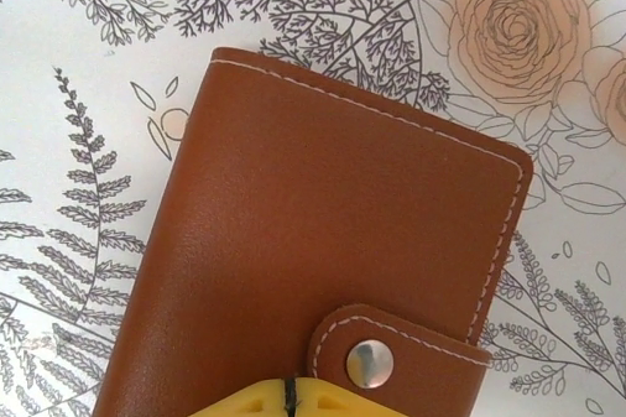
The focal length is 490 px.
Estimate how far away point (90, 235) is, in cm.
10.8
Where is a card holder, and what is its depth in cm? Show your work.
Position in the image: (333, 218)
Edge pixels: (141, 268), (481, 379)
Apparent size = √((481 - 141)² + (379 - 268)²) = 358 px
True size ≈ 7.4 cm
Distance = focal length · true size / apparent size = 490 · 7.4 / 358 = 10.1 cm
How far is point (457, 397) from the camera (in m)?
0.100
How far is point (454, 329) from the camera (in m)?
0.102
